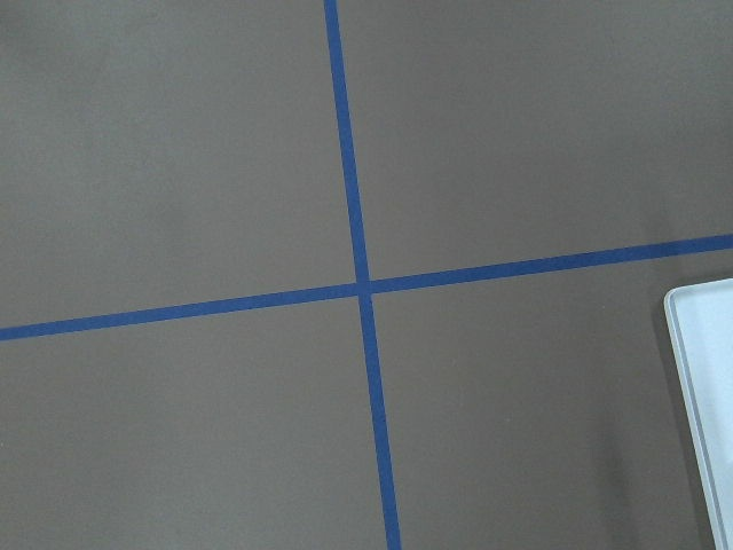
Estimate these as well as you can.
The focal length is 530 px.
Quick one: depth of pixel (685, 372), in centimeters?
36.0 centimeters.
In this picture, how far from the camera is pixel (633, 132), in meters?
0.383 meters.
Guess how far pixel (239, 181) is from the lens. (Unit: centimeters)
41.8 centimeters.
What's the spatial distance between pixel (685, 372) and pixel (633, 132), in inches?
6.8 inches.
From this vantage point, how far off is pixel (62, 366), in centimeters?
42.5 centimeters.
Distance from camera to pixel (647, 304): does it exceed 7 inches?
Yes.
